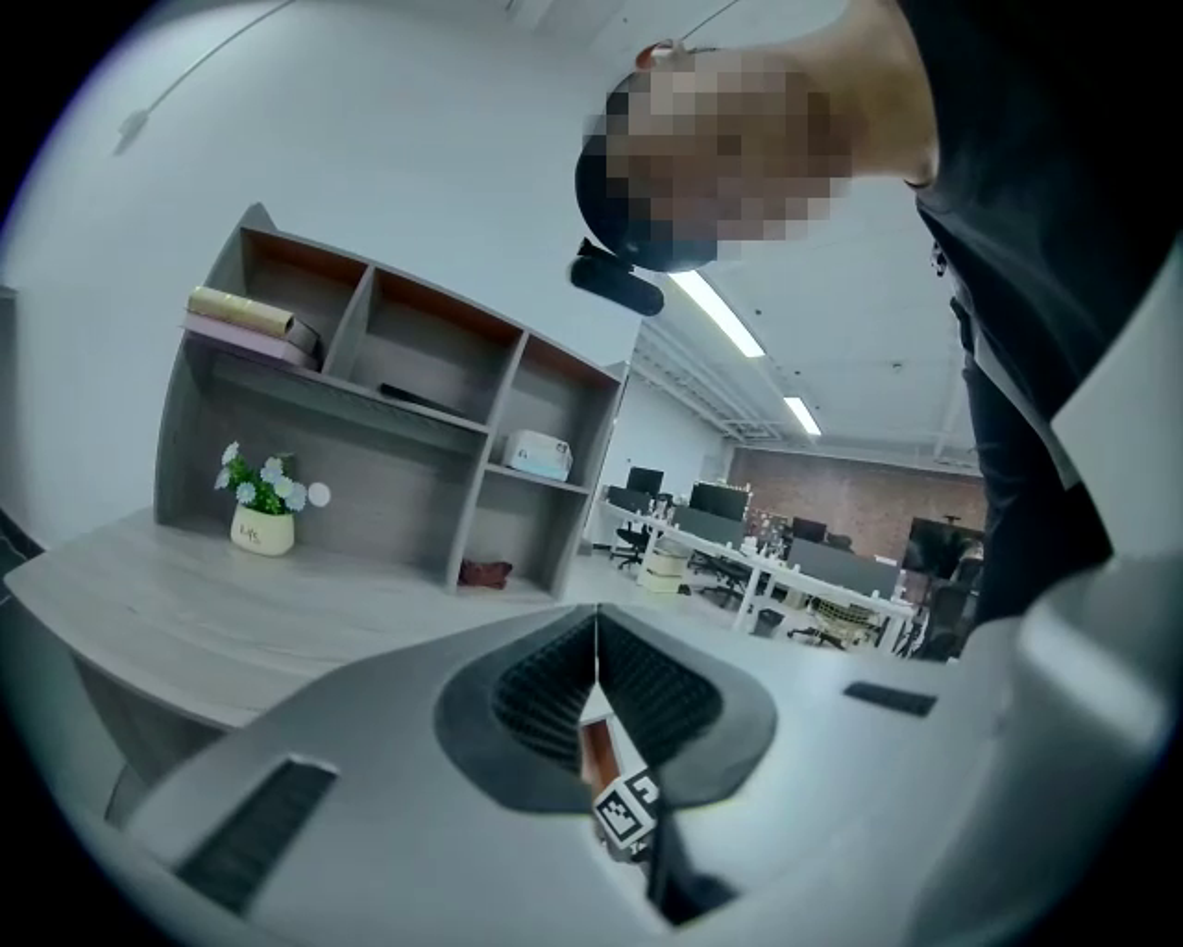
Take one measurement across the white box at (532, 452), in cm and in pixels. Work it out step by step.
Real span ≈ 14.6 cm
Endpoints: (505, 445), (571, 463)
Apparent span = √((571 − 505)² + (463 − 445)²) = 68 px
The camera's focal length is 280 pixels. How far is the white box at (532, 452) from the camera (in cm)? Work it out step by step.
Distance from the camera = focal length × real span ÷ apparent span = 280 × 14.6 ÷ 68 = 60.1 cm
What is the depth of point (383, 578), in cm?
43.4
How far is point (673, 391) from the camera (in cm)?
386.2
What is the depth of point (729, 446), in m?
4.986
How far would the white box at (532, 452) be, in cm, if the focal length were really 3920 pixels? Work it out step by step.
Distance from the camera = focal length × real span ÷ apparent span = 3920 × 14.6 ÷ 68 = 841.6 cm
